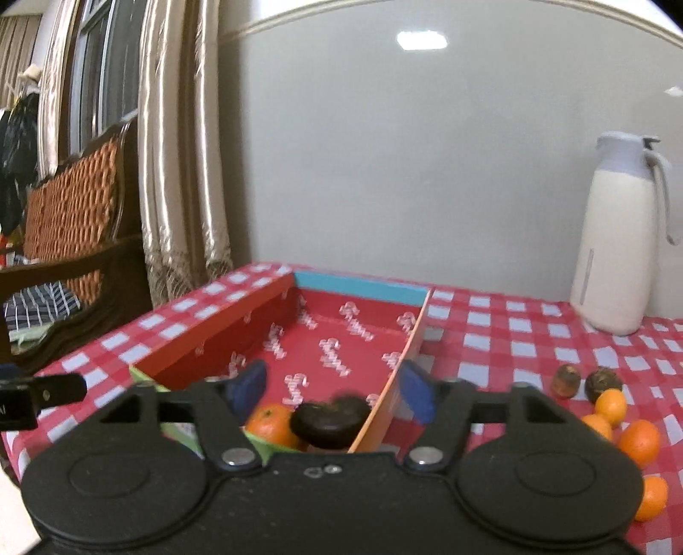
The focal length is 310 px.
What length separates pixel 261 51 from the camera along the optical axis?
526 mm

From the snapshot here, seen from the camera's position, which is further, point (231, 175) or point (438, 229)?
point (231, 175)

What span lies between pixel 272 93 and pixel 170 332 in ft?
1.637

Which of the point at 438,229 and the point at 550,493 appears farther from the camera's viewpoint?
the point at 438,229

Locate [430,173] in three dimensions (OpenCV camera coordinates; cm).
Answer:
(16.0, -19.1, 48.3)

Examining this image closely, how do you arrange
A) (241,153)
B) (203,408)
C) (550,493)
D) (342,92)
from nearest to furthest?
1. (550,493)
2. (203,408)
3. (342,92)
4. (241,153)

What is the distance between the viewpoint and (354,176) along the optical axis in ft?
1.779

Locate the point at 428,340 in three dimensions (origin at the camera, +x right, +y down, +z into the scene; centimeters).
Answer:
(10.5, 5.6, 33.7)

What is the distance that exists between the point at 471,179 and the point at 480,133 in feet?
0.256

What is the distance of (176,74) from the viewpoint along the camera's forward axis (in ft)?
1.591

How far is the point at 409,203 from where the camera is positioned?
51.5 centimetres

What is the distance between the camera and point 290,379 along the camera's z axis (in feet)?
0.897

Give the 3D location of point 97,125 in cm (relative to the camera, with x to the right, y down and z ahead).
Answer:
(-107.4, -75.0, 100.4)

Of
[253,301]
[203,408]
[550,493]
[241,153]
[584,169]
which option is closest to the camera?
[550,493]

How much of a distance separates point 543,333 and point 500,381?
130mm

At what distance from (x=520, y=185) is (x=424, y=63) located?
0.838ft

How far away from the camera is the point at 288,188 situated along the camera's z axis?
60.9 centimetres

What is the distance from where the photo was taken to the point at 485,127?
41.5cm

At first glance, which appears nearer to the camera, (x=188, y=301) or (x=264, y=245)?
(x=188, y=301)

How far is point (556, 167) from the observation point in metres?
0.383

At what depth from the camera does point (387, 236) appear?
552mm

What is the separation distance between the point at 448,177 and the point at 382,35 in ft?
0.942

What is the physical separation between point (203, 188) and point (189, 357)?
468 millimetres
